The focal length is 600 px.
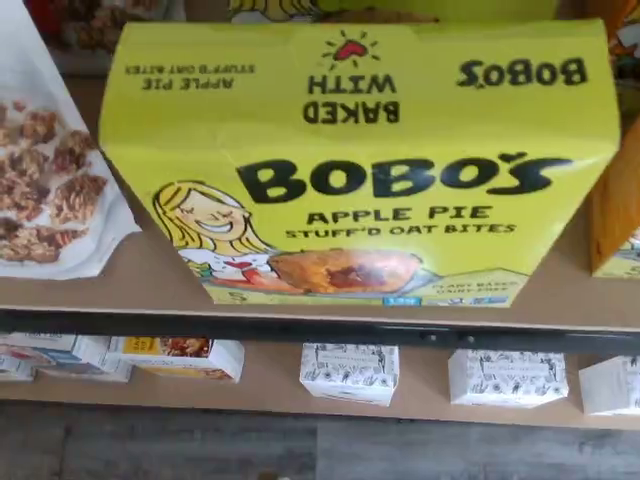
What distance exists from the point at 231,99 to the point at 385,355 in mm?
621

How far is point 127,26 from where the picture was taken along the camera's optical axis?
199mm

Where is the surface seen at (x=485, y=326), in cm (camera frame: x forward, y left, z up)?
(31.8, -8.3, -4.0)

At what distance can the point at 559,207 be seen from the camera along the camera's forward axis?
209 mm

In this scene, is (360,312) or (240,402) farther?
(240,402)

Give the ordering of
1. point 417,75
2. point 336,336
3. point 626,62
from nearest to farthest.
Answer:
point 417,75, point 626,62, point 336,336

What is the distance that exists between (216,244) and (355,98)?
9.4 cm

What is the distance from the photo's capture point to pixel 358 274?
0.882 feet

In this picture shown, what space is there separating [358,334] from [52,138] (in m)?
0.19

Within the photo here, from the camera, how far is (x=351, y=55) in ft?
0.61

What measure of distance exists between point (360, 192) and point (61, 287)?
0.21m

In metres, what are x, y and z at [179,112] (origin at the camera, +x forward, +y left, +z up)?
(0.184, 0.045, 0.042)

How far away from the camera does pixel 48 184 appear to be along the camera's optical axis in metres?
0.27

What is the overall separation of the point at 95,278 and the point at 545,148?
0.25m

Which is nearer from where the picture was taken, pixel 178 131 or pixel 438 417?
pixel 178 131

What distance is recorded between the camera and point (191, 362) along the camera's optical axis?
0.80m

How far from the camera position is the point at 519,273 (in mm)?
266

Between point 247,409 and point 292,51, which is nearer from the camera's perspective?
point 292,51

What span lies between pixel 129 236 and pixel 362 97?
203 millimetres

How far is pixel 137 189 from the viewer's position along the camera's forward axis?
208 millimetres

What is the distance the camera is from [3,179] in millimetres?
255

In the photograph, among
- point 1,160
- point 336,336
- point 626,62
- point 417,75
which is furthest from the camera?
point 336,336

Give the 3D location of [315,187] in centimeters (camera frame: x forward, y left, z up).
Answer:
(20.0, 0.4, 2.1)
